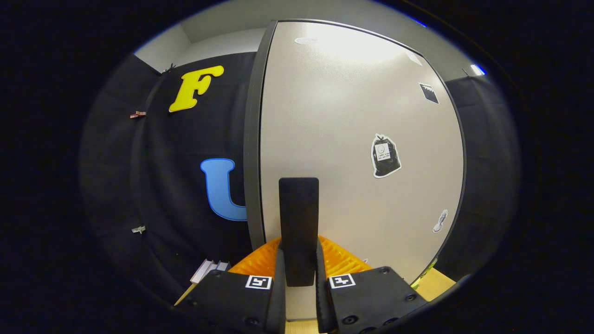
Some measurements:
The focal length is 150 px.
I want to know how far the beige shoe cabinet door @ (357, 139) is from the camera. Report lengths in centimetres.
Looks like 15.5 cm.
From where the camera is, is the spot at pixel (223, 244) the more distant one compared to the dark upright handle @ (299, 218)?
yep
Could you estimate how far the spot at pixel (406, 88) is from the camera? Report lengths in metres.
Roughly 0.155 m from the viewpoint.
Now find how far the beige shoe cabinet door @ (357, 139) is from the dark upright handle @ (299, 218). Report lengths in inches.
Approximately 4.4 in.
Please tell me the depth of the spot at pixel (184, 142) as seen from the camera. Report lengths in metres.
0.534 m.
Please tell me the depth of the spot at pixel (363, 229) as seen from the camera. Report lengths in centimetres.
Close to 16.0 cm.
